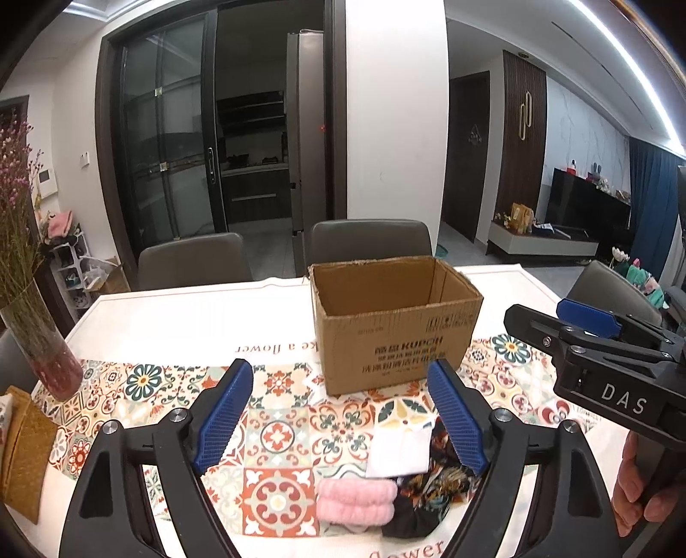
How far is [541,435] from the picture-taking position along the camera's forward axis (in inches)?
2.37

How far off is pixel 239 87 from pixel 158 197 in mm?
2254

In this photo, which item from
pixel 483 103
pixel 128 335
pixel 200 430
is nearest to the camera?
pixel 200 430

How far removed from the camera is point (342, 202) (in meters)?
1.402

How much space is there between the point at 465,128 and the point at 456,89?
615 millimetres

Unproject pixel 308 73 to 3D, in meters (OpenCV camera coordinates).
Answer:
(-0.184, -1.262, 1.127)

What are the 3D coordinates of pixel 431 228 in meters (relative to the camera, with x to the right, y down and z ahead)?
(0.569, -0.394, 1.538)

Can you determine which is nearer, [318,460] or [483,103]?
[318,460]

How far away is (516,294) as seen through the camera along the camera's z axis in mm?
611

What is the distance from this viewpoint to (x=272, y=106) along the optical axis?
8.757 ft

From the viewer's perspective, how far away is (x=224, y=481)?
252mm

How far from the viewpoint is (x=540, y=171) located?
2.055 m

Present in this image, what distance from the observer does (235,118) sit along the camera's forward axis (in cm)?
268.5

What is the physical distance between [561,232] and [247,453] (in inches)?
136.04

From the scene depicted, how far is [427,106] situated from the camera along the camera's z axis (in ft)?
3.699

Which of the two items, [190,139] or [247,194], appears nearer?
[190,139]

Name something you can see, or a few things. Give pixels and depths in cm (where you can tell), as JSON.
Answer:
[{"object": "cardboard box", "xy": [395, 330], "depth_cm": 32.4}, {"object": "table", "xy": [181, 318], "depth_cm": 53.8}, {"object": "blue curtain", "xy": [651, 206]}, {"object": "television", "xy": [588, 206]}, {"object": "white pillar", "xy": [396, 116], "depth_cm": 115.5}]

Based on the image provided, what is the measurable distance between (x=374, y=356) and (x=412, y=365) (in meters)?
0.071
